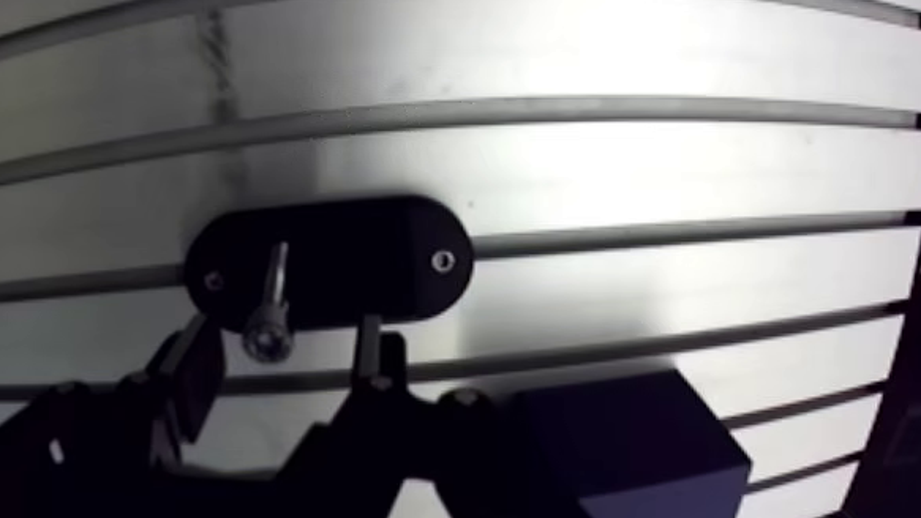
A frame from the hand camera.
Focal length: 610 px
> Tell me the actual length of the black oval plate.
1) 75 mm
2) 38 mm
3) 53 mm
4) 105 mm
4
> 80 mm wide hole, the black oval plate pass or not
1) No
2) Yes
2
> how far away is the black oval plate from the camera in this shot
1) 327 mm
2) 211 mm
2
